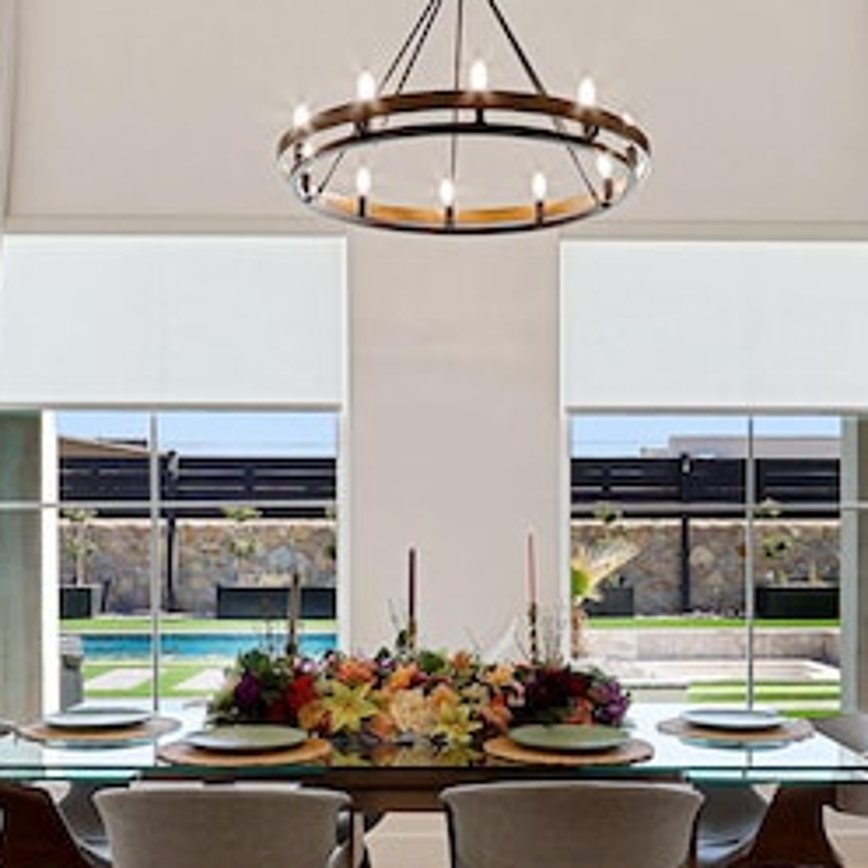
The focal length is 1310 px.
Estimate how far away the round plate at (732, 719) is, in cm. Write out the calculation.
Edges: (682, 720), (784, 720)
Physical span ~ 26.9 cm
Span in the image = 784 - 682 = 102 px
Depth = focal length * physical span / span in the image = 1310 * 26.9 / 102 = 345.5 cm
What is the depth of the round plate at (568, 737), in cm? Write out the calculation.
Edges: (507, 736), (630, 739)
Physical span ~ 29.9 cm
Span in the image = sqrt((630 - 507)**2 + (739 - 736)**2) = 123 px
Depth = focal length * physical span / span in the image = 1310 * 29.9 / 123 = 318.4 cm
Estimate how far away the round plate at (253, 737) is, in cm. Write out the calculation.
Edges: (183, 739), (308, 738)
Physical span ~ 30.4 cm
Span in the image = sqrt((308 - 183)**2 + (739 - 738)**2) = 125 px
Depth = focal length * physical span / span in the image = 1310 * 30.4 / 125 = 318.6 cm
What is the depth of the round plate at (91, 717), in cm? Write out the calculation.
Edges: (42, 721), (153, 716)
Physical span ~ 29.4 cm
Span in the image = sqrt((153 - 42)**2 + (721 - 716)**2) = 111 px
Depth = focal length * physical span / span in the image = 1310 * 29.4 / 111 = 347.0 cm
